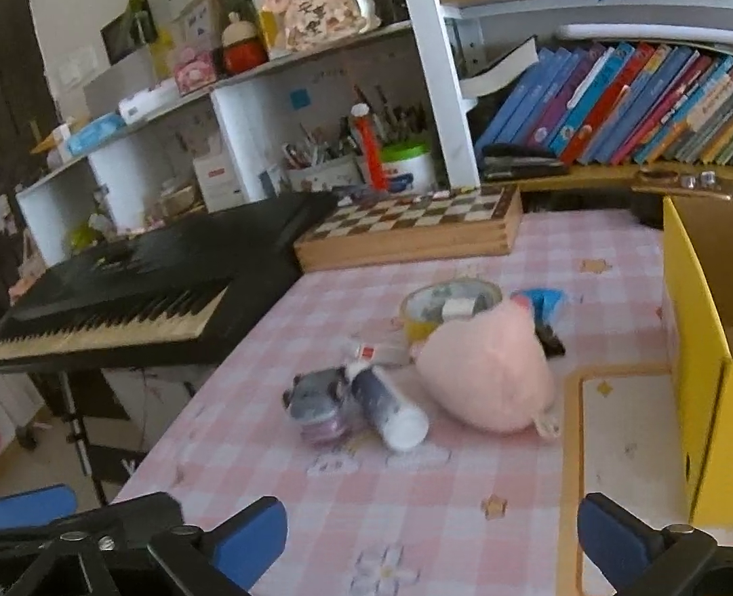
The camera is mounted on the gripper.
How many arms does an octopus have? Eight
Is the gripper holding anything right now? No, its jaws are open and nothing is between them.
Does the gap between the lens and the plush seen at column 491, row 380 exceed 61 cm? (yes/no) No.
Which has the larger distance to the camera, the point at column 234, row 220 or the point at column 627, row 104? The point at column 234, row 220.
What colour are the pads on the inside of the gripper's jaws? Blue
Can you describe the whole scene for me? A table with a checked cover holds a small cluster of items, including a soft pink toy, a roll of tape and a white-capped bottle, with a folded chessboard box behind them and a yellow box to the right. A black keyboard stands to the left. Shelves at the back hold books, pens and various other things.
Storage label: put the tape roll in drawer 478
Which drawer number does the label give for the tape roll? The label says drawer 478.
